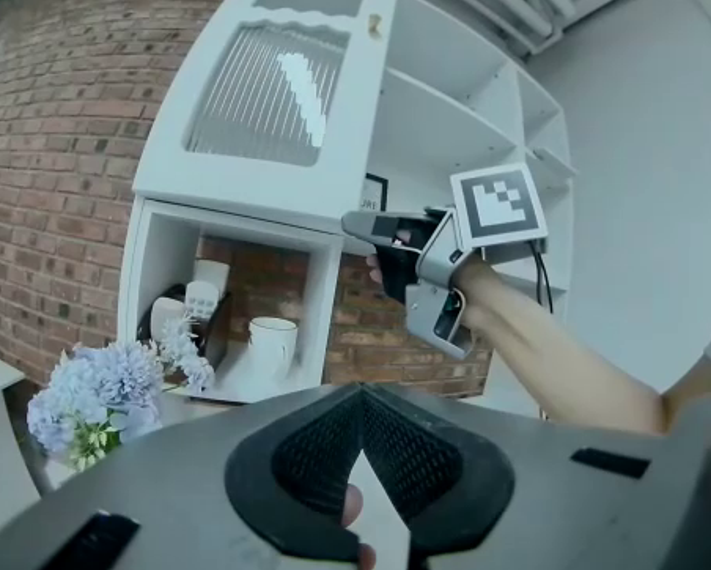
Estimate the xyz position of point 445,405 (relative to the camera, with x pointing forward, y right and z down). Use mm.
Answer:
(89, 37, 50)

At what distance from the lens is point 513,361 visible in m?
0.186

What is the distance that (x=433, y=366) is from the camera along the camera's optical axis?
78.1 cm

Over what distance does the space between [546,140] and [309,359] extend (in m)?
0.986

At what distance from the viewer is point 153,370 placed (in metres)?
0.157

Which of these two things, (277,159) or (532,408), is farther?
(532,408)

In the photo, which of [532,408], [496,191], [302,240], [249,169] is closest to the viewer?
[496,191]

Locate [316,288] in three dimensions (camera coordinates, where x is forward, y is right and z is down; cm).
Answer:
(38.5, -6.3, 0.7)

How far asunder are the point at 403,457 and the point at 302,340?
13.58 inches

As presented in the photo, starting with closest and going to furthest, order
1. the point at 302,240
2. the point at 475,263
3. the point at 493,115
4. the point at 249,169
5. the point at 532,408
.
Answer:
the point at 475,263, the point at 249,169, the point at 302,240, the point at 493,115, the point at 532,408

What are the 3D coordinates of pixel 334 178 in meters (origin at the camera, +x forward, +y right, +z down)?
(0.297, -0.028, -0.141)

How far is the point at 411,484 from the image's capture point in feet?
0.245

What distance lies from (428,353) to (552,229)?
1.869ft

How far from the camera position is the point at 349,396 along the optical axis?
98 millimetres

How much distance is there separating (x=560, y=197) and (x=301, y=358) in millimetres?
849

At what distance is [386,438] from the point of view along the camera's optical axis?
0.294ft

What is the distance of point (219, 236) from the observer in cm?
51.3

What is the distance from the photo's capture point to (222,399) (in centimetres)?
29.6

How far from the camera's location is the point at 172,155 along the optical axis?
0.232m

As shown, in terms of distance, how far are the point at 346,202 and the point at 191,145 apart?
0.224 m

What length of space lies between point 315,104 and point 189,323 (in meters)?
0.337

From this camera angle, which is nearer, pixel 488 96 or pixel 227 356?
pixel 227 356

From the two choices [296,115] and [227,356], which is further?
[227,356]
